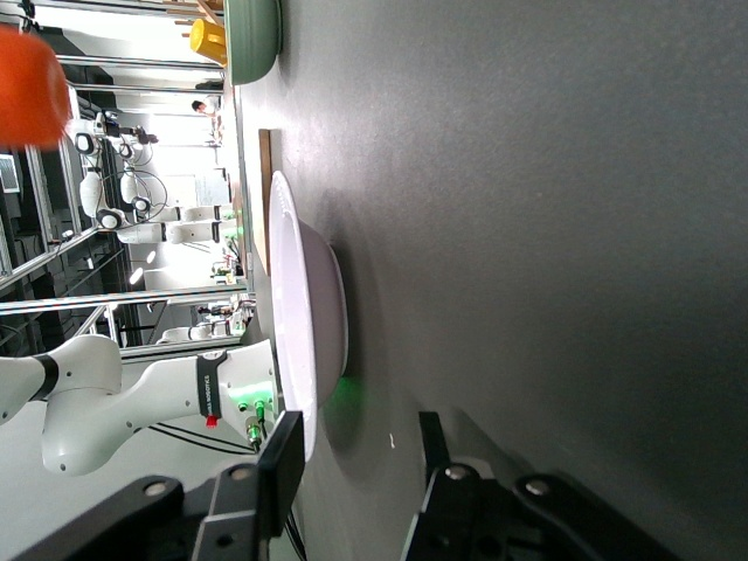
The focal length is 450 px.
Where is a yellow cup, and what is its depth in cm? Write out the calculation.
Location: (206, 35)
Edge pixels: (204, 55), (219, 25)
Span in the image = √((219 − 204)² + (55 − 25)²) = 34 px
Physical span ≈ 6.5 cm
Distance = focal length × physical span / span in the image = 450 × 6.5 / 34 = 86.0 cm
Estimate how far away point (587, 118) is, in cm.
9.6
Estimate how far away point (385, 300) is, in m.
0.23
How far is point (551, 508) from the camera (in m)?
0.10
